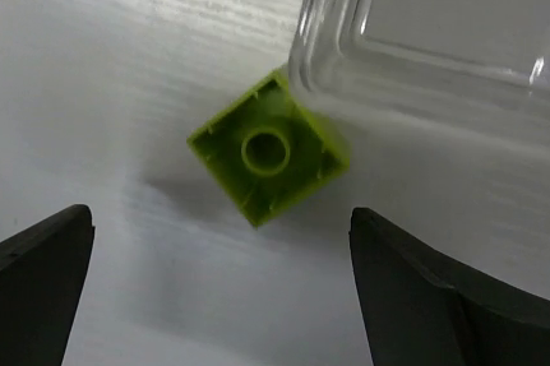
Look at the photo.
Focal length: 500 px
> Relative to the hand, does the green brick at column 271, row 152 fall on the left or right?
Right.
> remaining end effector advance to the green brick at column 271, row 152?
0.7 cm.
